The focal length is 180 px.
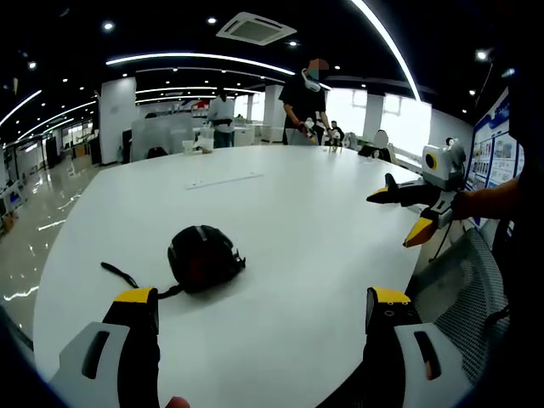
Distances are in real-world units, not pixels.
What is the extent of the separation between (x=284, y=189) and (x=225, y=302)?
418 millimetres

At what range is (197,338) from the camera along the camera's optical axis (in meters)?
0.160

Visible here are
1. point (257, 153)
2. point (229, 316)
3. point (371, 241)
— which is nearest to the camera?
point (229, 316)

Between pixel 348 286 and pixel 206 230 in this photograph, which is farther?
pixel 348 286

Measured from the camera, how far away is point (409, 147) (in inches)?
150.19

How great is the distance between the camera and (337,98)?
17.382 ft

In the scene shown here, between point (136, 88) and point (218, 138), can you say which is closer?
point (218, 138)

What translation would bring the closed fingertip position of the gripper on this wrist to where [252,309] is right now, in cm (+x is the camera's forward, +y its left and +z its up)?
(9.4, 2.4, -7.7)

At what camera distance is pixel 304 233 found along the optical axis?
0.371m

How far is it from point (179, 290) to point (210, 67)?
18.966ft

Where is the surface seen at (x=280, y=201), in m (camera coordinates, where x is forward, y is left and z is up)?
(0.501, -0.035, 0.018)

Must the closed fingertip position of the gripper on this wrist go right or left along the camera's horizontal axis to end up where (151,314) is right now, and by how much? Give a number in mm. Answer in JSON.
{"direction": "left", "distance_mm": 67}

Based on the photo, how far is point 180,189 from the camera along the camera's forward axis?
0.518m

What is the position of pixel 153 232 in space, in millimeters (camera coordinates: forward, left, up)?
(324, 242, -53)

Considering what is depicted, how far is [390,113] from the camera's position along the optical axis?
403.0 centimetres

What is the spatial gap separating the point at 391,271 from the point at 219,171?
0.667m

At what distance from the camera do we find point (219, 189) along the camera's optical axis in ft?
1.785

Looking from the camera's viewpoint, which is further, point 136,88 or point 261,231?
point 136,88

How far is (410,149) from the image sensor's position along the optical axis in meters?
3.772

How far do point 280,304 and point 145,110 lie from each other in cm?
706.1

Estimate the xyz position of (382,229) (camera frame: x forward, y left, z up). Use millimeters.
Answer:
(399, -302, -59)

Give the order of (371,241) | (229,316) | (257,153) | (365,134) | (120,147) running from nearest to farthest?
(229,316) < (371,241) < (257,153) < (120,147) < (365,134)

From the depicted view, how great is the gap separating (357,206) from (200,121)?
5.068m

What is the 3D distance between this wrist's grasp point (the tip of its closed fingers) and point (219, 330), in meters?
0.126

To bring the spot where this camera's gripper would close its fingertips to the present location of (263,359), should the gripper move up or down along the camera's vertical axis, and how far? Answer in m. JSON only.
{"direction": "down", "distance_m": 0.112}

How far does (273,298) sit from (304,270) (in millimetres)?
77

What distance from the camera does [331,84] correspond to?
5188 mm
